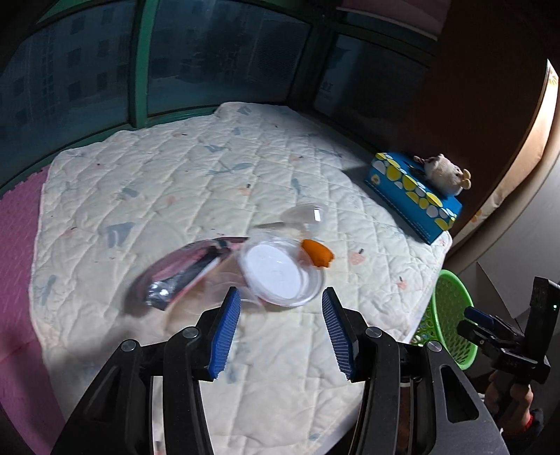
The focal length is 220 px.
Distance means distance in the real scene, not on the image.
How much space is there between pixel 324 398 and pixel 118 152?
561 millimetres

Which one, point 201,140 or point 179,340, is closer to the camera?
point 179,340

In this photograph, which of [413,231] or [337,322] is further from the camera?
[413,231]

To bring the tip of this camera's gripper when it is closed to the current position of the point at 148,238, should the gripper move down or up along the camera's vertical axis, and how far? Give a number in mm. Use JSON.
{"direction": "up", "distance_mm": 35}

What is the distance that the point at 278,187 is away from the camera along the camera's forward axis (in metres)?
0.384

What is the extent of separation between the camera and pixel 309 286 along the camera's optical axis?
0.854ft

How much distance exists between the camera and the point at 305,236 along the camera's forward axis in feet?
1.049

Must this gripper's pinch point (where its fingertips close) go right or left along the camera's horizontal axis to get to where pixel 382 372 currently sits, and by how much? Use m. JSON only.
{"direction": "right", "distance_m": 0.033}

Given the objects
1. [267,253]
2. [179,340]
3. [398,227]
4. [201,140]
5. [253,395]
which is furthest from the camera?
[201,140]

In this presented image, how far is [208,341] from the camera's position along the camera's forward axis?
2.88 inches

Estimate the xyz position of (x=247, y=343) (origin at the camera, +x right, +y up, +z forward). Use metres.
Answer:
(-0.033, -0.109, 0.203)

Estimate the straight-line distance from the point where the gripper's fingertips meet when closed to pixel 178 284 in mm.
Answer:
102

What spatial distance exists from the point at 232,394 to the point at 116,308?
6.16 inches

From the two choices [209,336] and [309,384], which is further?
[309,384]

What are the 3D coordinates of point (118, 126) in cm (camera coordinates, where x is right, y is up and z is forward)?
(-44.5, 31.0, 41.2)

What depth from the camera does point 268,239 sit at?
27.9 centimetres

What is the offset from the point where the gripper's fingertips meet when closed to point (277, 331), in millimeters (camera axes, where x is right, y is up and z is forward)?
(-2, -67, 89)

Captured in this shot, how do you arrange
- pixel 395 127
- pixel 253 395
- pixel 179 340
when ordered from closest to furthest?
pixel 179 340 < pixel 253 395 < pixel 395 127

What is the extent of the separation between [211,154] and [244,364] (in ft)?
1.273

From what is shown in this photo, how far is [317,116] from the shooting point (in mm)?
762

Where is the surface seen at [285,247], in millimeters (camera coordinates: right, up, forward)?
(7, -12, 281)

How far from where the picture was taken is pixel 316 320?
0.237m

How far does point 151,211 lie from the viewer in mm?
278

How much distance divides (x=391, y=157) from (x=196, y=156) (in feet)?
1.403

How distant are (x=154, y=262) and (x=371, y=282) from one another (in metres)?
0.297

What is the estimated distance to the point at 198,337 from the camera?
74 mm

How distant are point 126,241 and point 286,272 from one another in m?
0.217
